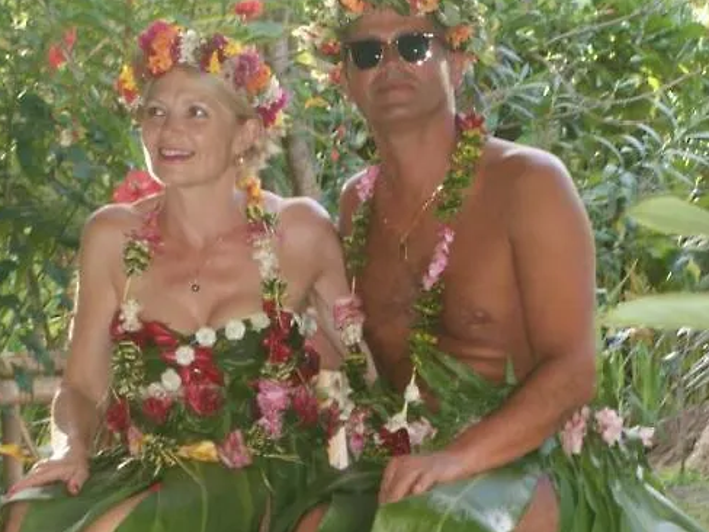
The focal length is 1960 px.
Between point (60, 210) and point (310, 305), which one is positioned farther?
point (60, 210)

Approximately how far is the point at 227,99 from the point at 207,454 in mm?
552

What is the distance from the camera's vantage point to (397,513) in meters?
2.68

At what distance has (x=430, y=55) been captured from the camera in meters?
3.01

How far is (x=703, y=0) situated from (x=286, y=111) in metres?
3.59

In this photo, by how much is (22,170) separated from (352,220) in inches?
62.2

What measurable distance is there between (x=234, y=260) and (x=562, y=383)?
60 cm

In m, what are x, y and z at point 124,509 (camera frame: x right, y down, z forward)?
(-0.35, 0.37, 2.97)

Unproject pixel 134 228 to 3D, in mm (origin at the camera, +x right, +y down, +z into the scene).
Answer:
(-355, -60, 3149)

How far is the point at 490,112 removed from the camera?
5285 millimetres

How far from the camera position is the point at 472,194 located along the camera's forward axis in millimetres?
2982

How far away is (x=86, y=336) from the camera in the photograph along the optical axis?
3.15 meters

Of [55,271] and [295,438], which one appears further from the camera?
[55,271]

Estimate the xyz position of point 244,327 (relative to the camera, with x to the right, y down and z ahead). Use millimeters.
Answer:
(-172, 97, 3074)

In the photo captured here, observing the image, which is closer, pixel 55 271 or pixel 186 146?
pixel 186 146

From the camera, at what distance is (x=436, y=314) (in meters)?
2.97

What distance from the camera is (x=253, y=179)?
10.1 feet

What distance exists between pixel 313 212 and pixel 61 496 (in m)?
0.60

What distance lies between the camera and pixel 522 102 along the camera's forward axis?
537 cm

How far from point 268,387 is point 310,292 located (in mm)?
181

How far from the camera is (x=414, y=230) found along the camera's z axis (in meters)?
3.03
